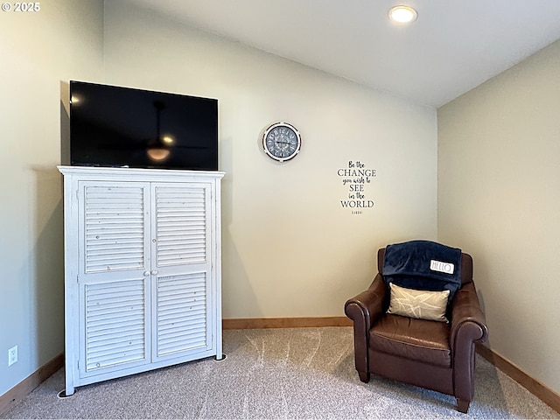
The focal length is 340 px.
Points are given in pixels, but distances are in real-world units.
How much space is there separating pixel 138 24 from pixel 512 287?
403 centimetres

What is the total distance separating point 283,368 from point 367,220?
68.9 inches

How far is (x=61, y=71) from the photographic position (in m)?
2.71

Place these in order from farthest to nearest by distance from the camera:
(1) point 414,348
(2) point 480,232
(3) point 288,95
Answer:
(3) point 288,95 > (2) point 480,232 > (1) point 414,348

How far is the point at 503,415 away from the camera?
2.11 m

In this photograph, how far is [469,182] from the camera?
3.11m

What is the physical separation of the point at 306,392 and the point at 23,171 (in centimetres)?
248

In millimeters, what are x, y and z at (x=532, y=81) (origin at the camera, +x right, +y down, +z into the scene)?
(1776, -902, 2387)

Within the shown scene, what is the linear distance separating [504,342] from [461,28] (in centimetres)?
236

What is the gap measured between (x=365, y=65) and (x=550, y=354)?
8.73 feet

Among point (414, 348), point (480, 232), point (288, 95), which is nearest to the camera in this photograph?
point (414, 348)

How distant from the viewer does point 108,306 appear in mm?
2453

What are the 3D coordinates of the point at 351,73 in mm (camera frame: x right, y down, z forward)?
(721, -1375, 3428)

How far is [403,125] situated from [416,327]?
2164 millimetres

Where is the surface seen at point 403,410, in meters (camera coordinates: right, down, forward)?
(0.79, 1.28, 2.16)

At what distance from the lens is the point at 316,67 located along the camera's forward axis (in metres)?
3.54

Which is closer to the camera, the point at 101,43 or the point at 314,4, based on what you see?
the point at 314,4

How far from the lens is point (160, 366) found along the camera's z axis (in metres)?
2.62

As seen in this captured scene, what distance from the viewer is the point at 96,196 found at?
2404 millimetres

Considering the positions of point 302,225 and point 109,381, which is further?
point 302,225

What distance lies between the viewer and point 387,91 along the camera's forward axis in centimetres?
360

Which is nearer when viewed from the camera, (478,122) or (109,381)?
(109,381)

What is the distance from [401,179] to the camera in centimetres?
368
